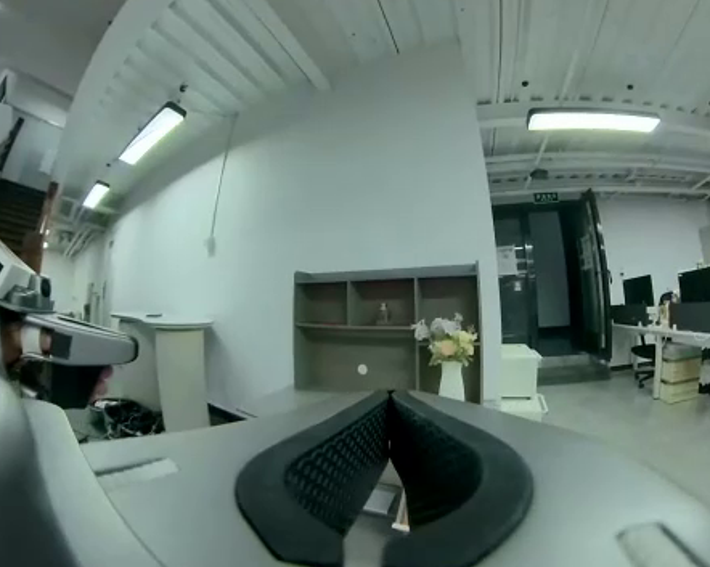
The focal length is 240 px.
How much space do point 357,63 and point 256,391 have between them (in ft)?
7.658

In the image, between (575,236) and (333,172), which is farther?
(575,236)

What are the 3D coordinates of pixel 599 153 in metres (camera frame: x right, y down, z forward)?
(2.573, -1.401, 1.591)

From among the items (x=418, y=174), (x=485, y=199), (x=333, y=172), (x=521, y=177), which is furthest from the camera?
(x=521, y=177)

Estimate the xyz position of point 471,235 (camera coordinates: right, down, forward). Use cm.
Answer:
(51.2, -21.3, 97.4)

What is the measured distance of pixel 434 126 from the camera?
3.566 ft

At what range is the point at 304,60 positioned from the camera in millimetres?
1210

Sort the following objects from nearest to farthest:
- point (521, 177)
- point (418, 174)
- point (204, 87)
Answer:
point (418, 174) < point (204, 87) < point (521, 177)

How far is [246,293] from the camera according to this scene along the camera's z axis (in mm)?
1532

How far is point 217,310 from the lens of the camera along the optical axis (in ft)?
5.427

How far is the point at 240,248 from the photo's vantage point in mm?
1599

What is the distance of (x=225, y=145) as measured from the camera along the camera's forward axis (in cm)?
187.3

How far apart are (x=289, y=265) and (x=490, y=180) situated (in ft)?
9.735

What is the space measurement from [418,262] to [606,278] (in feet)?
9.406

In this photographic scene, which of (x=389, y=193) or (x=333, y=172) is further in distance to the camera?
(x=333, y=172)

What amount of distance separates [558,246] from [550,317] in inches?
42.94

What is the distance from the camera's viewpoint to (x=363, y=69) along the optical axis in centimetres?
133.4

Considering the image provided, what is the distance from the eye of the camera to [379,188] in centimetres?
118.5

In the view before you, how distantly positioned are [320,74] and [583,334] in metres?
4.287

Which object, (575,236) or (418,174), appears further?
(575,236)

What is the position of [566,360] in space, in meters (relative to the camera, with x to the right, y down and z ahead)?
(2.863, 1.113, 2.509)

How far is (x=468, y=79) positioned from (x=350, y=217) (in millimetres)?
1073

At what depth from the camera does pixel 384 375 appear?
109.5cm
